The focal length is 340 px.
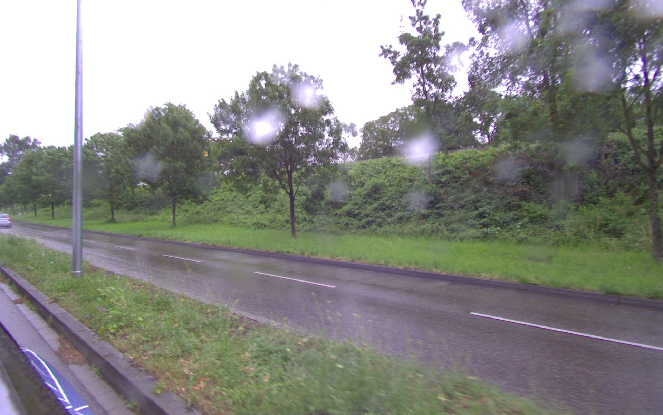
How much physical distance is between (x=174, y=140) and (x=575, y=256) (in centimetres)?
2570

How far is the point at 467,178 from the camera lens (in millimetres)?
20438

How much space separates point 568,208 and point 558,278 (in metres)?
9.03

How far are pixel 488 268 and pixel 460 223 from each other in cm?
779

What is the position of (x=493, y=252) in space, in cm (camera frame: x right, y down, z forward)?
(588, 157, 1213)

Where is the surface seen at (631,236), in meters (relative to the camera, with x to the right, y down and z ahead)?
(10.88, 1.03, 12.28)

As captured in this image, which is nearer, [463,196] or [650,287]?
[650,287]

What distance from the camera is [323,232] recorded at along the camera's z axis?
823 inches

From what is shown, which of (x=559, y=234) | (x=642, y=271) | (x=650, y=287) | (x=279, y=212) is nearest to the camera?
(x=650, y=287)

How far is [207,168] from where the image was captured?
2962 cm

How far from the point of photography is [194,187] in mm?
26252

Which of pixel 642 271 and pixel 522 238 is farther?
pixel 522 238

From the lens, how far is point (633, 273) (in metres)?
8.72

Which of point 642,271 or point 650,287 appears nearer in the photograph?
point 650,287

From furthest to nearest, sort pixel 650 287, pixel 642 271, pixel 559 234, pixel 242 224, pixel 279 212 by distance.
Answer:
pixel 279 212, pixel 242 224, pixel 559 234, pixel 642 271, pixel 650 287

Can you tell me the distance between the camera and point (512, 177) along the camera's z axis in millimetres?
19024

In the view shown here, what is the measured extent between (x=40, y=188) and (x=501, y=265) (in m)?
58.8

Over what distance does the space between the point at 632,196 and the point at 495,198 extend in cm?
545

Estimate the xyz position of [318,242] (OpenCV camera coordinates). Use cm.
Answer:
(-35, 162, 1579)

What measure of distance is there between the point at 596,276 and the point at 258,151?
15.1 metres

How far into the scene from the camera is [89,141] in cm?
3855

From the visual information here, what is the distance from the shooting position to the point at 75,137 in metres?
7.05

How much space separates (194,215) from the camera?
36.1 metres
